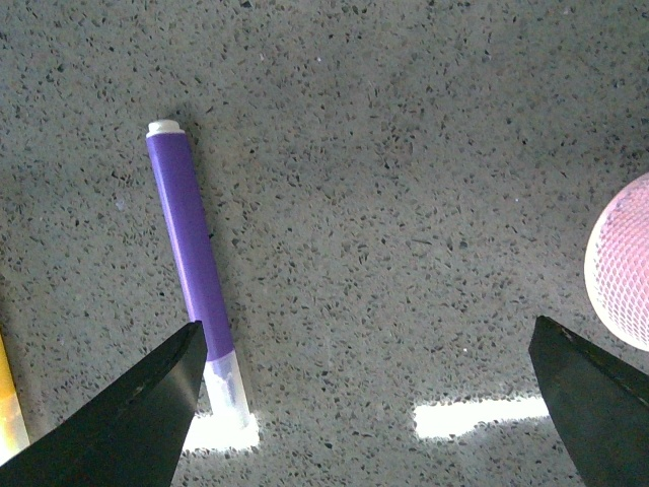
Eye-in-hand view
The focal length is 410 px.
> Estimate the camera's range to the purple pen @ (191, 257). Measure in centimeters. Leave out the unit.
16.3
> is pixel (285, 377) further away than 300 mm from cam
no
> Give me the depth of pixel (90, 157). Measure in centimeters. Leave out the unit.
16.9
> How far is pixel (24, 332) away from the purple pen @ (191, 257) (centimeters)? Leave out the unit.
8.9
